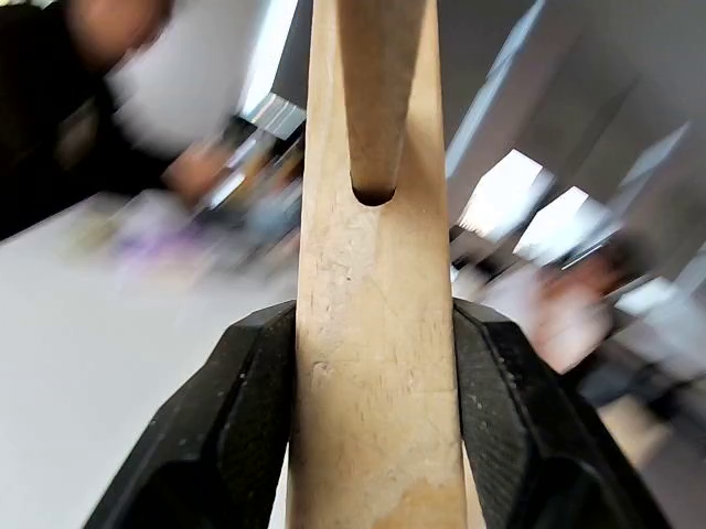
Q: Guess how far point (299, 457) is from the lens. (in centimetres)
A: 8
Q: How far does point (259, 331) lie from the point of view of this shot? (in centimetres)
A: 7
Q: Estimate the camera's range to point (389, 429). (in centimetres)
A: 8
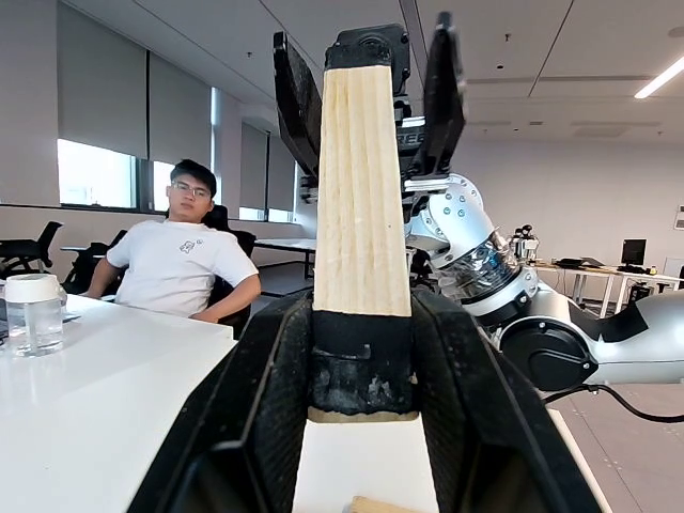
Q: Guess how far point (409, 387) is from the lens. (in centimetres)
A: 8
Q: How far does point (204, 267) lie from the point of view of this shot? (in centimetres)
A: 111
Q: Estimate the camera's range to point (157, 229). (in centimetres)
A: 110
